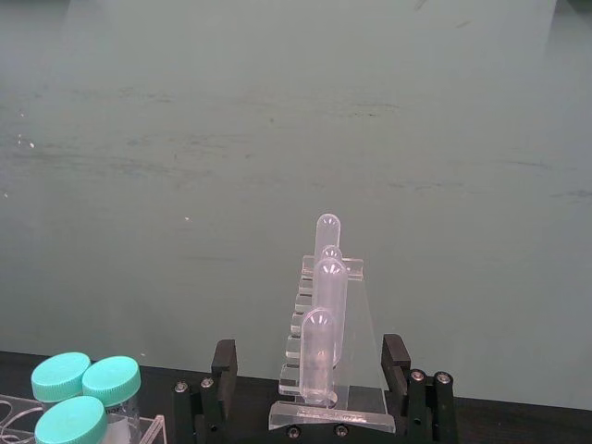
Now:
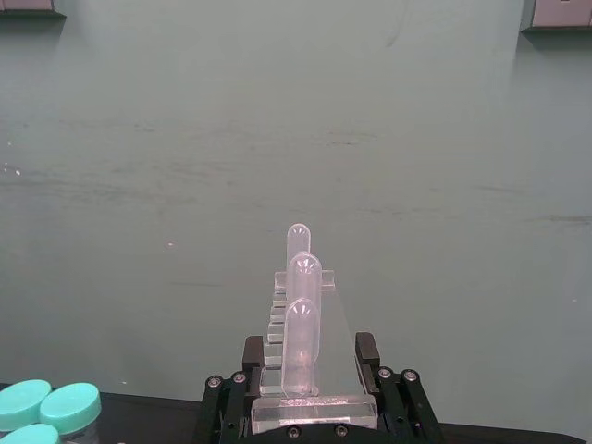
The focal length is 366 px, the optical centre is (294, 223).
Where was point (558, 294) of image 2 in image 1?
[583, 271]
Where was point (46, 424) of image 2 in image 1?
[90, 396]
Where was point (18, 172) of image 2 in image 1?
[32, 144]
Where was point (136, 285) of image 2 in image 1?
[153, 259]
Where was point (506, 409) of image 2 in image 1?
[522, 384]
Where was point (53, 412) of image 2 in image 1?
[95, 384]
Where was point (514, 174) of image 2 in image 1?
[545, 147]
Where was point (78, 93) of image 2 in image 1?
[91, 62]
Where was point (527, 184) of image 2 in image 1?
[558, 158]
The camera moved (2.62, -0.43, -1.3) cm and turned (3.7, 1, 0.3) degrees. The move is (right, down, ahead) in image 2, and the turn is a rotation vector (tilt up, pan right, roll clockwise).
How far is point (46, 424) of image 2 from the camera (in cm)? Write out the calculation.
In image 1: (90, 396)
Lens distortion: small
Without the rotation = (90, 396) rotated by (-3.7, -1, -0.3) degrees = (75, 429)
Parallax in x = 75 - 46 = 29 px
Pixels from centre = 75 - 294 = -219 px
Depth = (focal length × move right - pixels from centre × move ahead) / parallax = (366 × 2.62 - (-219) × (-1.3)) / 29 = (958.92 - 284.7) / 29 = 674.22 / 29 = 23.2 cm
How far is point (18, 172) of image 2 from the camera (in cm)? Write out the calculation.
In image 1: (32, 144)
Lens distortion: small
Without the rotation = (32, 144) rotated by (-3.7, -1, -0.3) degrees = (25, 169)
Parallax in x = 25 - 18 = 7 px, too small to triangulate
Depth ≈ 74.6 cm
